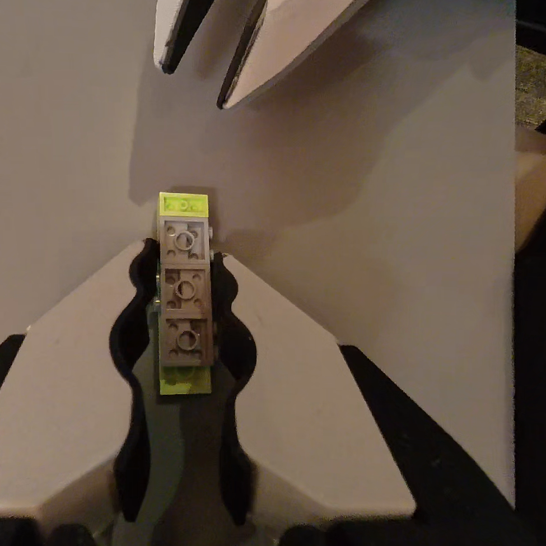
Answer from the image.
How far is the point at (504, 414) beyond the point at (59, 238) as seen from the camera (cm)?
4.1 centimetres
Camera-to-point at (522, 496) range (cm)?
17.0 centimetres
Would you say the point at (410, 157) sits under 50 centimetres away from the camera?
yes
